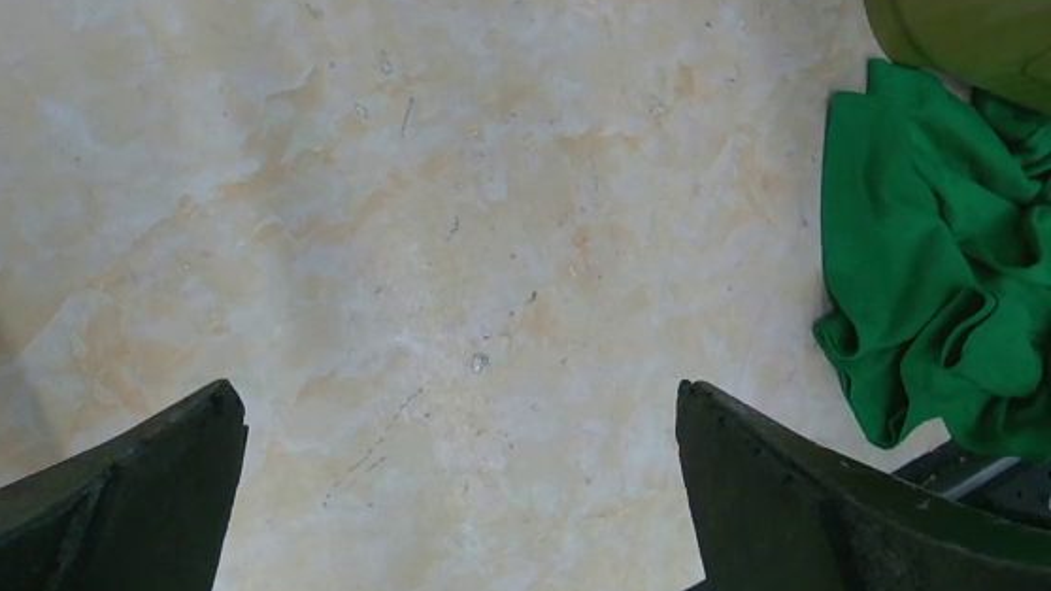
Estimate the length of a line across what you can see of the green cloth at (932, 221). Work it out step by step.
Real size ≈ 22.1 cm
Opposite edges: (932, 76), (932, 418)
Apparent size = 418 - 76 = 342 px
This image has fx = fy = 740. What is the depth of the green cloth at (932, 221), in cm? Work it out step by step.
Distance = focal length * real size / apparent size = 740 * 22.1 / 342 = 47.8 cm
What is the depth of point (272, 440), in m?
0.318
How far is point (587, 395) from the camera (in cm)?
38.4
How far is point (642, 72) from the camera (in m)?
0.395
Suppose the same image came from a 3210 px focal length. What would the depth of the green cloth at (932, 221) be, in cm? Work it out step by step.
Distance = focal length * real size / apparent size = 3210 * 22.1 / 342 = 207.4 cm
